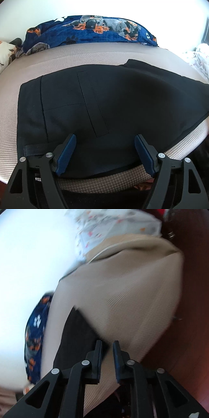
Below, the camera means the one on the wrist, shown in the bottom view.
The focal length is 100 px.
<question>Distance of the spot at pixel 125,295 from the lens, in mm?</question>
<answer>146mm from the camera.</answer>
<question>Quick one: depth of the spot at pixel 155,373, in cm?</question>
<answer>Around 6.2cm.</answer>
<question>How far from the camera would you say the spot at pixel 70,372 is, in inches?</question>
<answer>Looks like 2.7in.</answer>
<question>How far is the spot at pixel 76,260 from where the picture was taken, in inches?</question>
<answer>25.5in, roughly.</answer>
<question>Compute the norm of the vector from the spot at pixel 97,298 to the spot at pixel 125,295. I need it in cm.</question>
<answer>I'd say 6.2cm.</answer>
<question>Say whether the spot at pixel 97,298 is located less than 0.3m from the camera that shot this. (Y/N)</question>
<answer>Y</answer>
